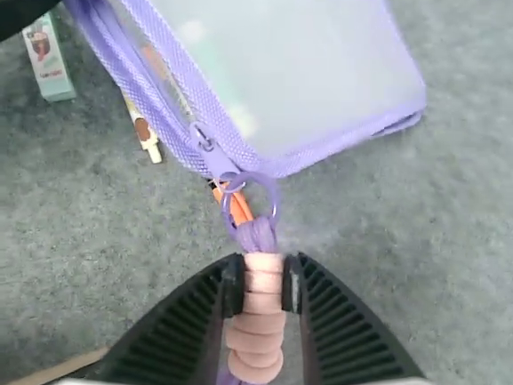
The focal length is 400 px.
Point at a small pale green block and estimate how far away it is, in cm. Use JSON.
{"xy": [48, 50], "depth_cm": 23.2}
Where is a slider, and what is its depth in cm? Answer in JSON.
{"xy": [207, 149], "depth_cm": 18.4}
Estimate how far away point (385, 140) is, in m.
0.313
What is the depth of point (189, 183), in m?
0.266
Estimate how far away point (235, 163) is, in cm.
18.6
